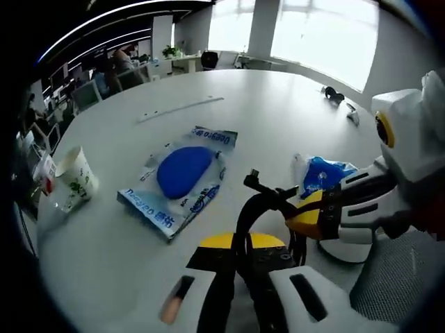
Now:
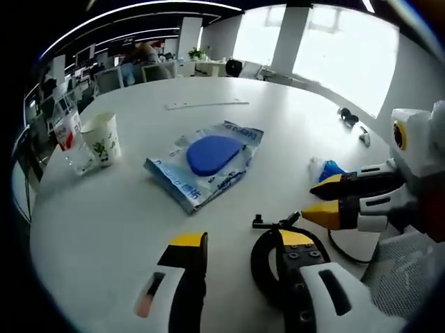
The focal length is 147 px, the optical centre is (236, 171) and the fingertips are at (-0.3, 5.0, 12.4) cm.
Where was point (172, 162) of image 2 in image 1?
[143, 189]
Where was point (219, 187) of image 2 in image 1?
[192, 210]
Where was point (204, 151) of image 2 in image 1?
[174, 169]
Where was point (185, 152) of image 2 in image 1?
[156, 174]
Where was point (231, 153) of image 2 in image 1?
[202, 166]
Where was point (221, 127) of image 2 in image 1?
[192, 135]
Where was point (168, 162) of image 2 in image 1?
[139, 189]
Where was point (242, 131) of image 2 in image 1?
[214, 136]
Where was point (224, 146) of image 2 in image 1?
[195, 158]
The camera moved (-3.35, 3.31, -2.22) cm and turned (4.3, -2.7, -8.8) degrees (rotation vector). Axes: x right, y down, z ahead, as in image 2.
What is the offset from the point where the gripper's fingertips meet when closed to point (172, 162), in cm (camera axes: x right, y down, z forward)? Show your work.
Match in image 1: (143, 189)
Lens distortion: too large to triangulate
Estimated depth ≈ 21.5 cm
Right of the camera ≈ -10.1 cm
Down from the camera ≈ -1.3 cm
Offset = (right, down, depth) - fingertips = (-10.1, -1.3, 21.5) - (-0.3, 5.0, 12.4) = (-9.8, -6.3, 9.1) cm
Between the fingers? no
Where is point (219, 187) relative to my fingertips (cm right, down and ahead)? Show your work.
Match in image 1: (192, 210)
Lens distortion: small
With the camera's turn undone = (192, 210) rotated by (-4.3, 2.7, 8.8) degrees = (192, 215)
Disparity in y = 215 - 187 = 28 px
Pixels from centre = 215 - 171 = 44 px
Depth = (focal length * move down - pixels from centre * move ahead) / disparity = (147 * 3.31 - 44 * (-2.22)) / 28 = (486.57 - (-97.68)) / 28 = 584.25 / 28 = 20.9 cm
Right of the camera ≈ -2.5 cm
Down from the camera ≈ 2.4 cm
Offset = (right, down, depth) - fingertips = (-2.5, 2.4, 20.9) - (-0.3, 5.0, 12.4) = (-2.2, -2.6, 8.5) cm
Between the fingers? no
